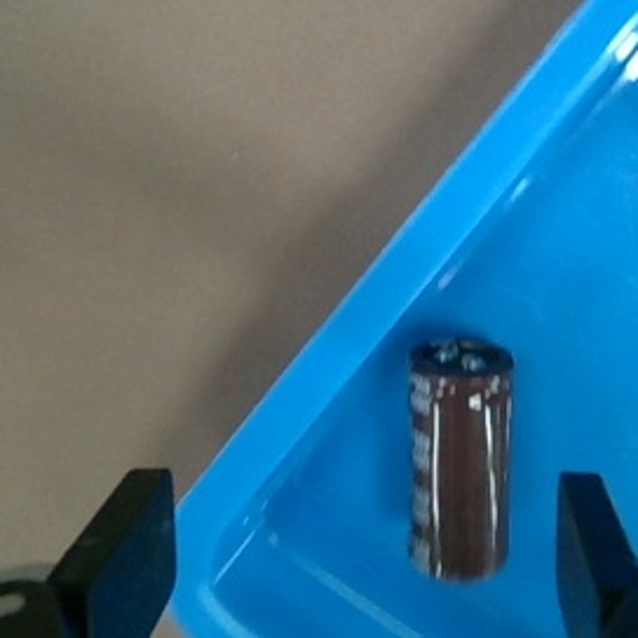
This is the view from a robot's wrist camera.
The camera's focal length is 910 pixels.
The electrolytic capacitor at (458, 458) is approximately 1 inch in width.
The true length of the electrolytic capacitor at (458, 458), not its pixel size, is 3 inches.
The camera depth at the electrolytic capacitor at (458, 458) is 10 inches.
